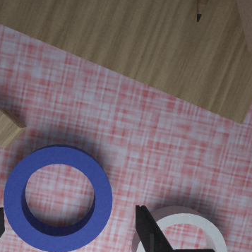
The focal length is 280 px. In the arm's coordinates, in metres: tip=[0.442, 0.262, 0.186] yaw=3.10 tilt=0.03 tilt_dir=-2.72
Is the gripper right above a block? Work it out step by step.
Block: pixel (3, 128)
Where the gripper would land: (73, 169)
Gap right in the image ≈ -0.067 m
Gap up in the image ≈ 0.047 m
Image right, in the arm's axes = (cos(yaw), sin(yaw)) = (cos(3.10), sin(3.10)) = (-0.999, 0.042)
Image up, in the arm's axes = (-sin(yaw), cos(yaw)) = (-0.042, -0.999)
Move = gap right × image right + gap up × image up = -0.067 × (-0.999, 0.042) + 0.047 × (-0.042, -0.999) = (0.065, -0.050) m
Goal = tip + move = (0.442, 0.262) + (0.065, -0.050) = (0.507, 0.212) m
Distance to move = √(0.065² + (-0.050)²) = 0.082 m
Lined up (within 0.02 m)? 0.082 ≥ 0.02, so no
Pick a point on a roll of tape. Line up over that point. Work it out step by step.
Roll of tape: pixel (46, 232)
Where the gripper would land: (73, 169)
Gap right in the image ≈ -0.029 m
Gap up in the image ≈ -0.063 m
Image right, in the arm's axes = (cos(yaw), sin(yaw)) = (cos(3.10), sin(3.10)) = (-0.999, 0.042)
Image up, in the arm's axes = (-sin(yaw), cos(yaw)) = (-0.042, -0.999)
Move = gap right × image right + gap up × image up = -0.029 × (-0.999, 0.042) + (-0.063) × (-0.042, -0.999) = (0.032, 0.062) m
Goal = tip + move = (0.442, 0.262) + (0.032, 0.062) = (0.474, 0.324) m
Distance to move = √(0.032² + 0.062²) = 0.070 m
Lined up before the move (within 0.02 m)? 0.070 ≥ 0.02, so no
